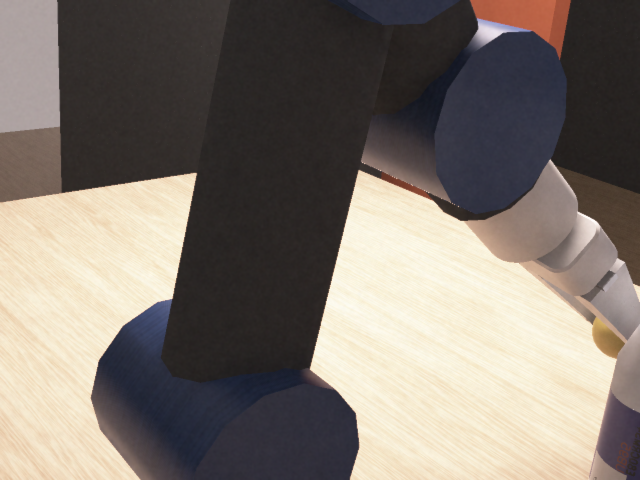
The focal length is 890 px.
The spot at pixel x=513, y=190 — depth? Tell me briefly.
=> Depth: 518 millimetres.
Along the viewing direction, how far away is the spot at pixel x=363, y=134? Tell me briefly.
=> Close to 434 millimetres.
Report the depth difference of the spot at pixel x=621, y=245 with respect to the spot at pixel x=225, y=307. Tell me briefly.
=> 3500 millimetres, approximately.
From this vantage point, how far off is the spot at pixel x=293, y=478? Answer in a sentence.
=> I'd estimate 455 millimetres.
